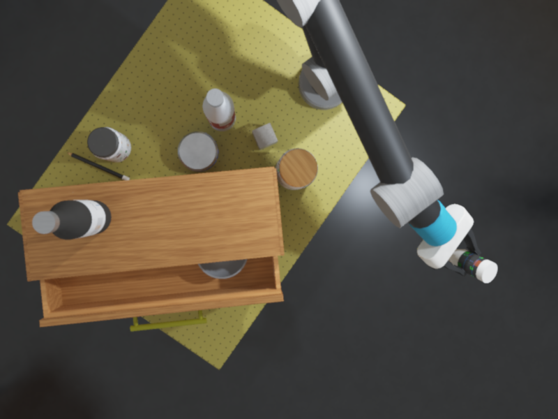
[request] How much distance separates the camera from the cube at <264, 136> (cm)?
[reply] 113.2
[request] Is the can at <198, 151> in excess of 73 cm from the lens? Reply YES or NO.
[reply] YES
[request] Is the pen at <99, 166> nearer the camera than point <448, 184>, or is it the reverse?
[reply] pen at <99, 166>
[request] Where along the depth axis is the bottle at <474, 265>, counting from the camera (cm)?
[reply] 106.9
